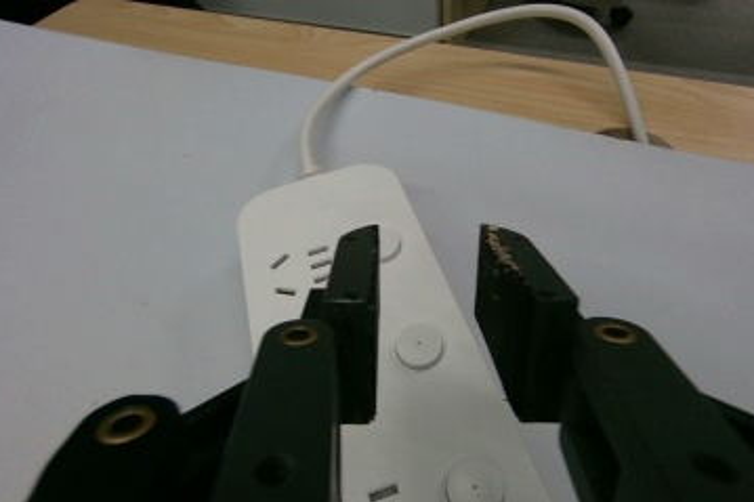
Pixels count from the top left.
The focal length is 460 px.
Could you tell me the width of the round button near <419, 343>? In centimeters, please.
1.4 centimeters
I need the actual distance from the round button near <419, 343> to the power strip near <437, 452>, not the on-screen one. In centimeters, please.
3.1 centimeters
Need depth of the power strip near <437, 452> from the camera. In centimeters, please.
11.9 centimeters
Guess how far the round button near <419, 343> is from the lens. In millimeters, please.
138 millimeters
